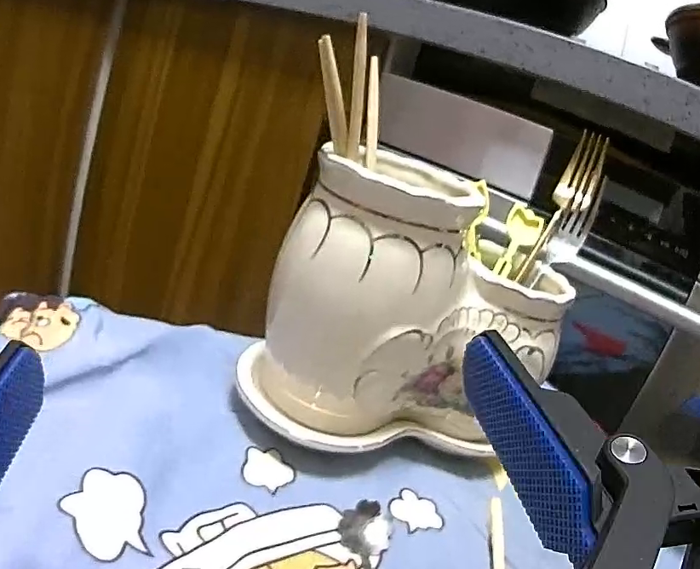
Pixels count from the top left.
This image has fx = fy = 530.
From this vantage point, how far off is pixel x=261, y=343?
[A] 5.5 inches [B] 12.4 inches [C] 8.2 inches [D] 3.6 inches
B
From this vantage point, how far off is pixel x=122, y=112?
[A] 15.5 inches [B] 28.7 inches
B
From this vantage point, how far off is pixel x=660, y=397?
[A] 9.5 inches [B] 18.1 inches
B
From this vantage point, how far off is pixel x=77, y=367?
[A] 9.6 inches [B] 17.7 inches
A
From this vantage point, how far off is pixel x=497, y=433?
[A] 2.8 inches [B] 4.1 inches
B
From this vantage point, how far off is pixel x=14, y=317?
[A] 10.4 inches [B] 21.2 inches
A
